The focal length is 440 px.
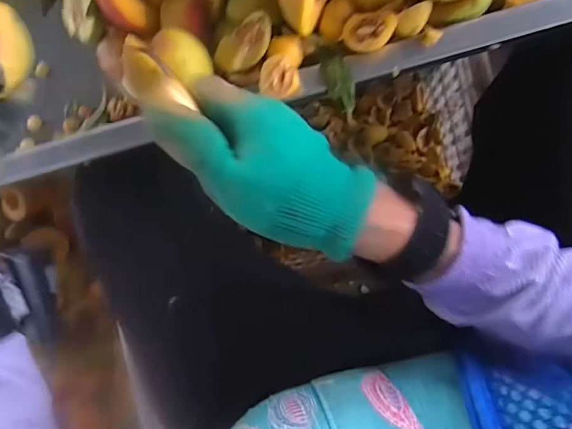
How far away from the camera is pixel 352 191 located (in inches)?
8.73

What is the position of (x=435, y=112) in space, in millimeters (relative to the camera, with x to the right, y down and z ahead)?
(227, -155, 664)

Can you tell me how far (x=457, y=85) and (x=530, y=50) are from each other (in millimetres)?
153

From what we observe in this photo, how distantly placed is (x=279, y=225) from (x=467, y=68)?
0.385 meters

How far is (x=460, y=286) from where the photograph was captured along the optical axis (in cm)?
23.4

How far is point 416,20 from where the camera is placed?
0.308m

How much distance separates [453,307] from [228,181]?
0.144m

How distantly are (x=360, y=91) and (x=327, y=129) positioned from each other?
9.3 cm

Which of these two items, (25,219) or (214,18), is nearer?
(214,18)

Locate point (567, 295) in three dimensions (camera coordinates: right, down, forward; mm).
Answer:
(145, 41, 227)

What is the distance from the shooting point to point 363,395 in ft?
0.816

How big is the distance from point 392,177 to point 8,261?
50.8 cm

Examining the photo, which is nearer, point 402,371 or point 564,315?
point 564,315

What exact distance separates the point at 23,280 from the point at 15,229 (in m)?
0.466

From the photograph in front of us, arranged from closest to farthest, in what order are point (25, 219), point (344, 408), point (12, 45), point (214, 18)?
1. point (344, 408)
2. point (12, 45)
3. point (214, 18)
4. point (25, 219)

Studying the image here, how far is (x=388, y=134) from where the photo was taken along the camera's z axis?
0.679 m

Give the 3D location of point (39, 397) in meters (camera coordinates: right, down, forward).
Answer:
(-0.158, 0.117, 0.282)

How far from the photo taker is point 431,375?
24.7 cm

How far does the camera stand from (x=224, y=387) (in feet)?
1.278

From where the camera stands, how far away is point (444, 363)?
0.828ft

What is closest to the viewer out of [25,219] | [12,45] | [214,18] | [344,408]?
[344,408]

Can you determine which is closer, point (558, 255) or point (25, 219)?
point (558, 255)

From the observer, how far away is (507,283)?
8.78 inches
